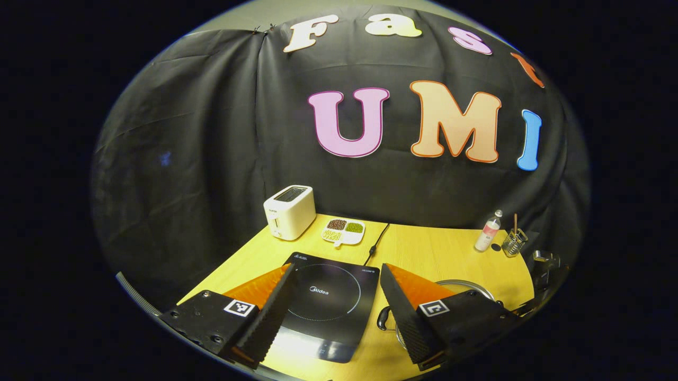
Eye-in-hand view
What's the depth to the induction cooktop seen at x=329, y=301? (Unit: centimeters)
That's 30.2 cm.

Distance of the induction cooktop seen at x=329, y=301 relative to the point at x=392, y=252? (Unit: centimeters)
About 28.5 cm, straight-line.

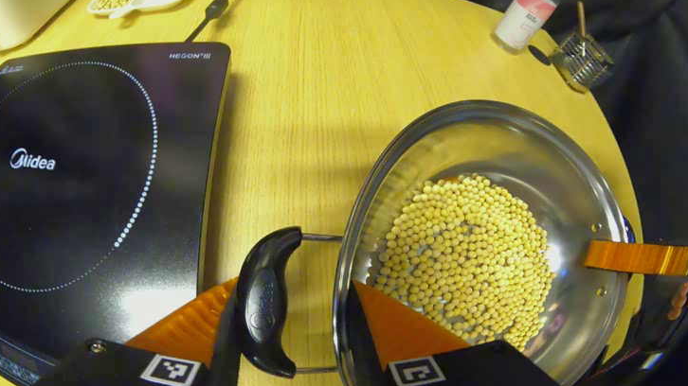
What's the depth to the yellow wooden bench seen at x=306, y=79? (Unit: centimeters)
That's 25.8 cm.

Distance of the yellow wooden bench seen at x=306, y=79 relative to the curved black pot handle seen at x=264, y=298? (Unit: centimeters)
About 21.9 cm, straight-line.

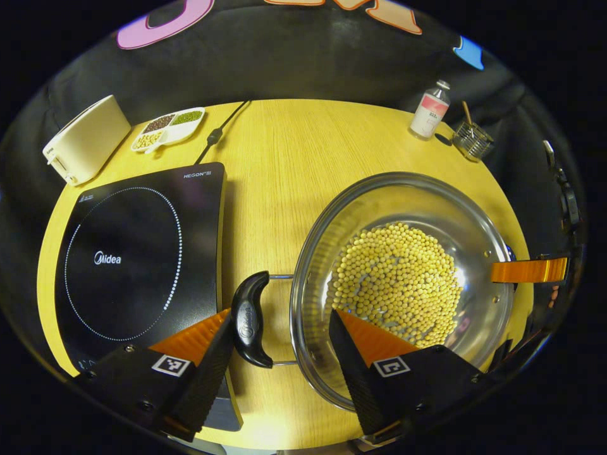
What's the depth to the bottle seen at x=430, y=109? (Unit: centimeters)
That's 27.1 cm.

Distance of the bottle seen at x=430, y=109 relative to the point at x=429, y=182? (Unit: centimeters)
About 26.2 cm, straight-line.

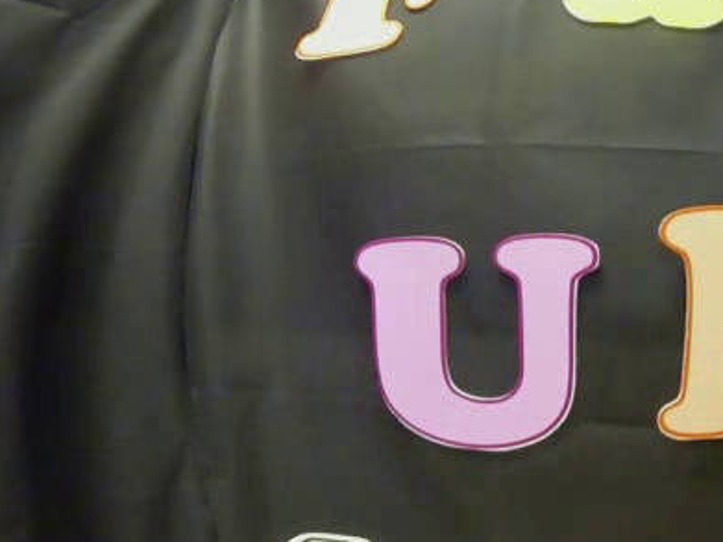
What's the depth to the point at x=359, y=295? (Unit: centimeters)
That's 73.6 cm.

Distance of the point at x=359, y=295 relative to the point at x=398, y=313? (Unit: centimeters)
About 5.9 cm, straight-line.

